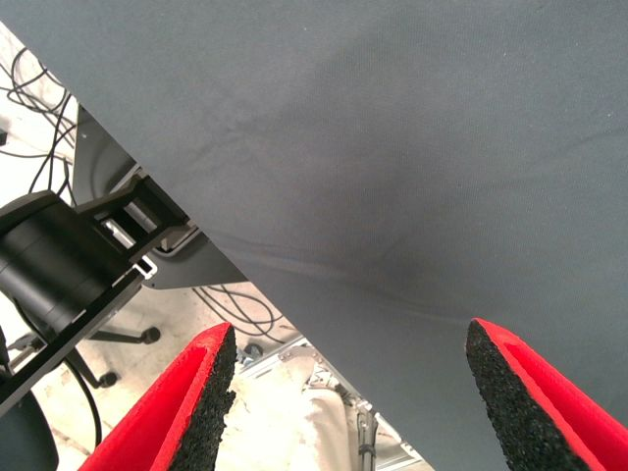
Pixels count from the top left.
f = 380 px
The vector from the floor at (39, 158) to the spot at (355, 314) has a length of 137.7 cm.
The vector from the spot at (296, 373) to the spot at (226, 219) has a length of 138.4 cm.
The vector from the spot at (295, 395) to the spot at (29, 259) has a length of 132.1 cm.
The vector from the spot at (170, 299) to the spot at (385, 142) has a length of 140.8 cm.
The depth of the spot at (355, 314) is 25.6 cm.
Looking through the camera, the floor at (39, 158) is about 122.0 cm away.
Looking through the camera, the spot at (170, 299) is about 145.1 cm away.
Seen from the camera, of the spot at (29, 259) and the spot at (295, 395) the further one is the spot at (295, 395).
